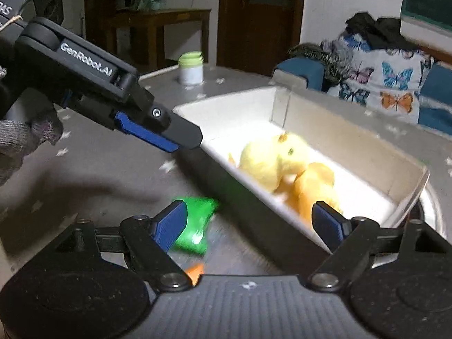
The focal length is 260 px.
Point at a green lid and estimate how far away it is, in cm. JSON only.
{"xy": [190, 58], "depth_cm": 59.8}
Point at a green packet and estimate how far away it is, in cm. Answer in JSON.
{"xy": [195, 222], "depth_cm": 23.2}
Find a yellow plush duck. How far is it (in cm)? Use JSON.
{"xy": [277, 162], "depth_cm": 26.4}
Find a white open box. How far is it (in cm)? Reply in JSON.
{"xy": [348, 144], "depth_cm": 33.4}
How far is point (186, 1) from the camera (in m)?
2.45
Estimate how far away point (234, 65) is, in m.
2.63
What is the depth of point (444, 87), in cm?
139.4
